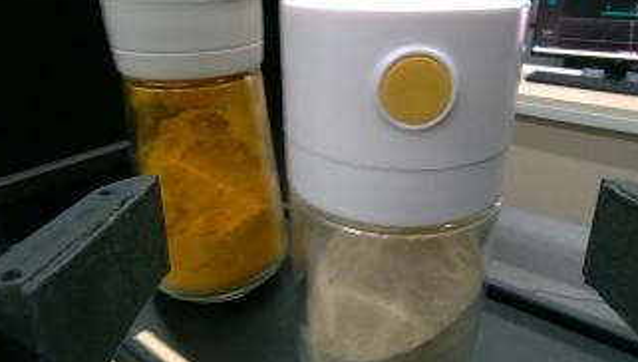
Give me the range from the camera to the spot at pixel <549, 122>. 1.35 m
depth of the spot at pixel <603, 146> 1.28 m
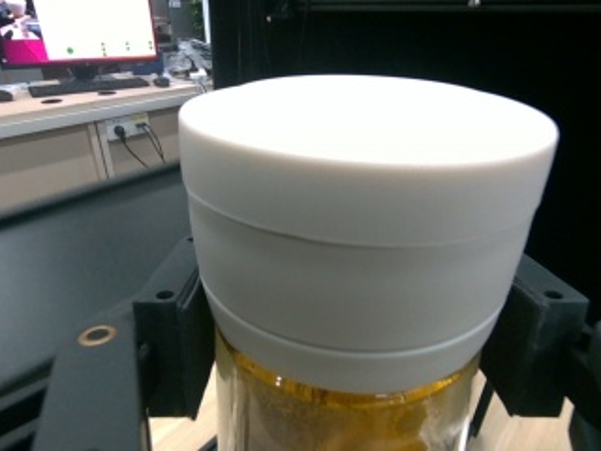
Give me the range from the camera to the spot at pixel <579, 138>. 0.95 m
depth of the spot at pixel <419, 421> 0.07 m
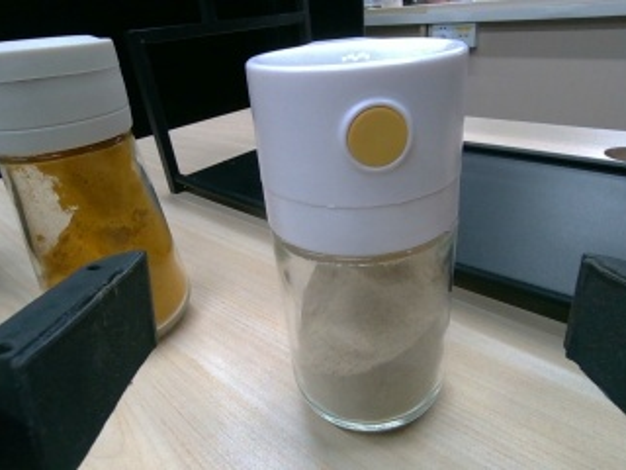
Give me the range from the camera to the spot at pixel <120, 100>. 0.19 m
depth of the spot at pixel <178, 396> 0.20 m
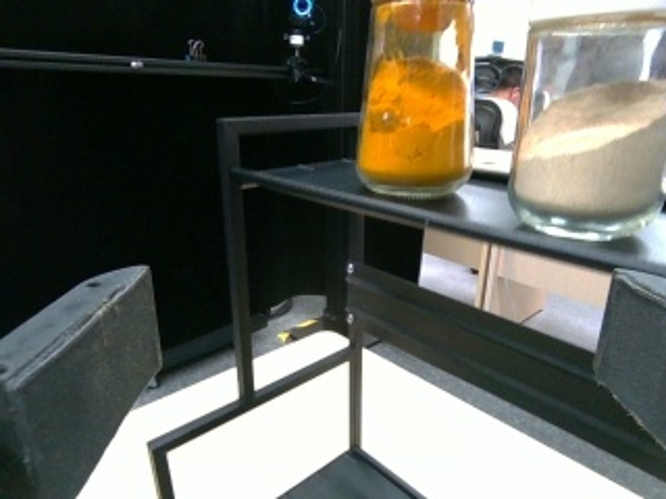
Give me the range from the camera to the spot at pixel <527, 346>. 0.28 m
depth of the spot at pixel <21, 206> 1.08 m
